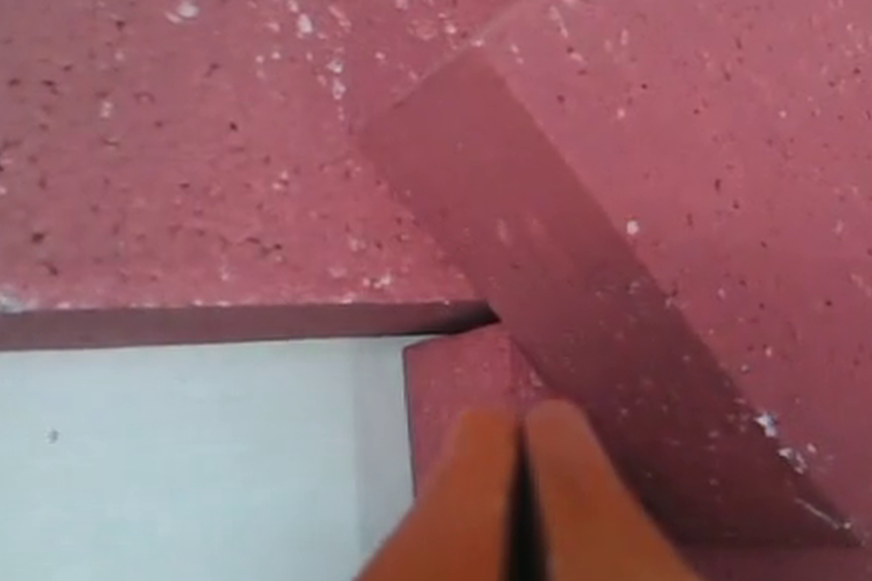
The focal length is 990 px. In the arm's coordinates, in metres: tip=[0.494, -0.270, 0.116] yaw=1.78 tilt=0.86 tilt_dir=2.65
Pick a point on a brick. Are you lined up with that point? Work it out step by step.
Brick: at (743, 202)
Spot straight below the gripper: (174, 479)
Offset right in the picture ≈ 0.071 m
Offset up in the picture ≈ 0.052 m
Picture right, in the arm's axes = (cos(yaw), sin(yaw)) = (cos(1.78), sin(1.78)) = (-0.208, 0.978)
Picture up, in the arm's axes = (-sin(yaw), cos(yaw)) = (-0.978, -0.208)
Move = offset right × picture right + offset up × picture up = 0.071 × (-0.208, 0.978) + 0.052 × (-0.978, -0.208) = (-0.066, 0.059) m
Goal = tip + move = (0.494, -0.270) + (-0.066, 0.059) = (0.428, -0.211) m
Distance to move = √((-0.066)² + 0.059²) = 0.089 m
Lined up (within 0.02 m)? 0.089 ≥ 0.02, so no
